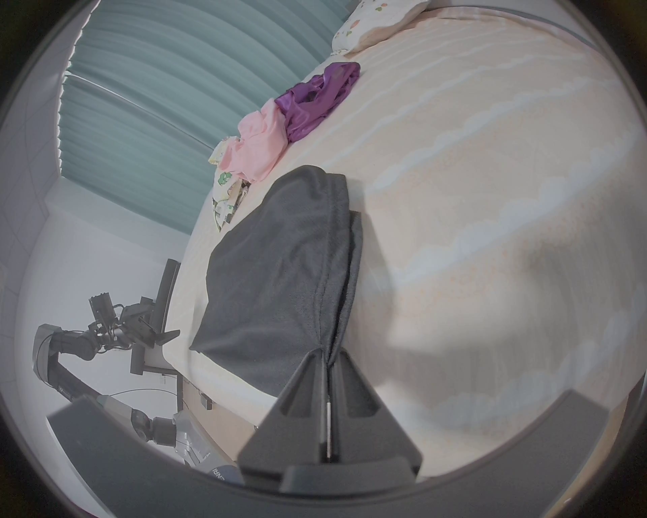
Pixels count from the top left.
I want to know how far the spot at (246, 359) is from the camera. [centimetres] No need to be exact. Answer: 14 centimetres
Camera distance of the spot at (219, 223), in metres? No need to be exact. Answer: 0.43 metres
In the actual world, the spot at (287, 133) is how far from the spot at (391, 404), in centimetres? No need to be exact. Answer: 41 centimetres
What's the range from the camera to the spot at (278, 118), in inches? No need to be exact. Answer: 11 inches
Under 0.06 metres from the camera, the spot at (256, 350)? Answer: no
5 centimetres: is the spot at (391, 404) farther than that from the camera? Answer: yes
